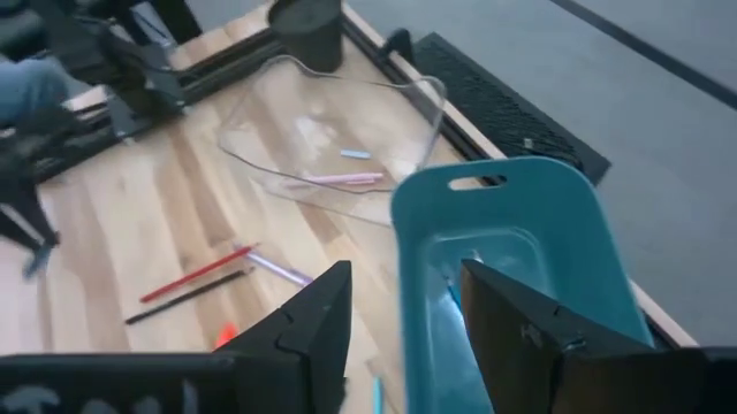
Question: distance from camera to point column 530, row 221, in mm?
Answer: In camera coordinates, point column 530, row 221 has a depth of 420mm.

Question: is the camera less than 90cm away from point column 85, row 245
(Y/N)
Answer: Y

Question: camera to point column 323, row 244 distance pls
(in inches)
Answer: Point column 323, row 244 is at a depth of 19.0in.

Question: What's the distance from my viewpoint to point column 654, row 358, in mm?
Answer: The depth of point column 654, row 358 is 41mm.

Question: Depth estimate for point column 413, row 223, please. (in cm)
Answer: Point column 413, row 223 has a depth from the camera of 41.2cm.

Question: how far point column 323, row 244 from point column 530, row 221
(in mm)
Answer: As the crow flies, point column 323, row 244 to point column 530, row 221 is 251mm.

